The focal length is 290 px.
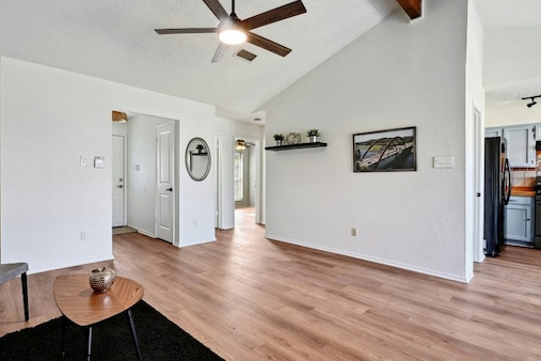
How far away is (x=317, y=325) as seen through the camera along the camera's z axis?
234 cm

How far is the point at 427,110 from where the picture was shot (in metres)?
3.66

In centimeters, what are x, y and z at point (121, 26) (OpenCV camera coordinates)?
(-161, -166, 294)

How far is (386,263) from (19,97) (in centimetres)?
489

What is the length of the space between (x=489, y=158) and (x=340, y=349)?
3864 millimetres

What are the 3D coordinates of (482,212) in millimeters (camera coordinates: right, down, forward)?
(2867, 422, 4270)

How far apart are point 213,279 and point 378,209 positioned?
7.66 ft

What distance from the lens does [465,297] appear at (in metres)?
2.98

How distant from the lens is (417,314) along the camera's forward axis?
8.52ft

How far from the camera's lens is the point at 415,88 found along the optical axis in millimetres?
3732

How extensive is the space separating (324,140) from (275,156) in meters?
0.99

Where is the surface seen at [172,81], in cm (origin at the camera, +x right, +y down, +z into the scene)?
(-145, -145, 410)

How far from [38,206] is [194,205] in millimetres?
2197

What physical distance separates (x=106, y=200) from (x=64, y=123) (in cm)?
111

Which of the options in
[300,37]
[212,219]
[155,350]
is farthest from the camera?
[212,219]

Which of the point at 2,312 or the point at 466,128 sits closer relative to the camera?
the point at 2,312

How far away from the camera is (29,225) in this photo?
3.14 metres

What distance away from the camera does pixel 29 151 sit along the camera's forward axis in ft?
10.2

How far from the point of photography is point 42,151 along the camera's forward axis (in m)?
3.22

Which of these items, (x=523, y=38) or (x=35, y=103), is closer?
(x=35, y=103)

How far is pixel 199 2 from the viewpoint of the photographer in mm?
2866

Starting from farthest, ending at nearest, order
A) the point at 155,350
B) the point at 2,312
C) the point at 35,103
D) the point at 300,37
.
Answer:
the point at 300,37 > the point at 35,103 > the point at 2,312 > the point at 155,350

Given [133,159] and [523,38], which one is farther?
[133,159]
